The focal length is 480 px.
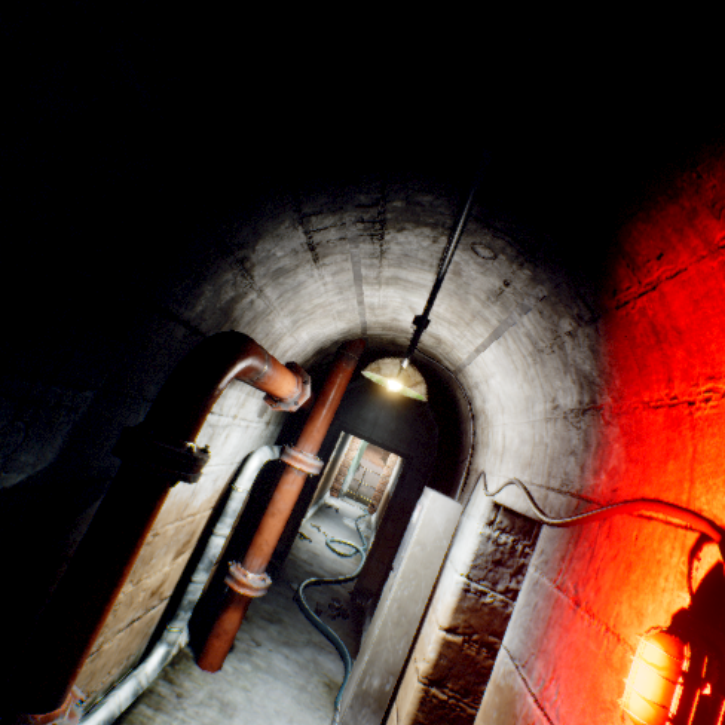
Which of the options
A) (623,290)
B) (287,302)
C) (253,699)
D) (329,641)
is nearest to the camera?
(623,290)

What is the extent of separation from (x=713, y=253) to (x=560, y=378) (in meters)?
1.05

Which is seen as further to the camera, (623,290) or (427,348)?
(427,348)

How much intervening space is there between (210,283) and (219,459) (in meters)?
1.59

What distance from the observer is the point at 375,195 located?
1.83 metres

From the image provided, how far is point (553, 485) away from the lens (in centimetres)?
209

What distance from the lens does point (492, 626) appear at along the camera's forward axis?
3.03 m

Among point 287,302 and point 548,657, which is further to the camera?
point 287,302

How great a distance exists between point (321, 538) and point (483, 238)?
888cm

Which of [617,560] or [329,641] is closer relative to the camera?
[617,560]

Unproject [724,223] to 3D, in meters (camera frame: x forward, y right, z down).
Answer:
(1.01, 0.77, -0.30)

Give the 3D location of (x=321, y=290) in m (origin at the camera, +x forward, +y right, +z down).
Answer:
(2.77, -0.24, -0.42)

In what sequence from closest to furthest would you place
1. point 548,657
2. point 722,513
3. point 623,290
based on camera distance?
point 722,513, point 623,290, point 548,657

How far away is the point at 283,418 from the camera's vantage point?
445 centimetres

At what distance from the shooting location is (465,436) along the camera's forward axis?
4.40 metres

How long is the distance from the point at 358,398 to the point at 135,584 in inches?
197

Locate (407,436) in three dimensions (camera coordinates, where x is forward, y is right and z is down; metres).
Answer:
(7.33, 0.69, 1.12)

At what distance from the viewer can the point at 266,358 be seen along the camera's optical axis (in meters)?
2.50

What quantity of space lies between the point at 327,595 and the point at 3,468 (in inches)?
241

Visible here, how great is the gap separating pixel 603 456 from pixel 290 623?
4.71m

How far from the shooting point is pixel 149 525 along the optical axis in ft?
6.22

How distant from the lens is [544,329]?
6.76ft

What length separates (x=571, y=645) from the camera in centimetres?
150
